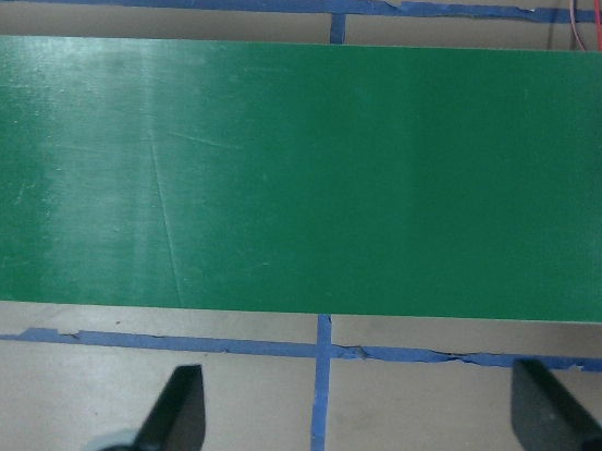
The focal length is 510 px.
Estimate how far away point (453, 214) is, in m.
0.282
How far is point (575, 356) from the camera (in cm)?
35.7
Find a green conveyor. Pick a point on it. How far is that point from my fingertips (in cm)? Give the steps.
Where the fingertips would meet: pixel (354, 372), depth: about 16.0 cm
Green conveyor: pixel (168, 173), depth: about 28.6 cm
Forward = object depth - fingertip depth = 28.6 - 16.0 = 12.6 cm
Right of the fingertips: about -9.6 cm
Down from the fingertips: about -6.7 cm
Total distance = sqrt(forward^2 + right^2 + down^2) = sqrt(12.6^2 + (-9.6)^2 + (-6.7)^2) = 17.2 cm
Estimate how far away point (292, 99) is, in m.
0.282
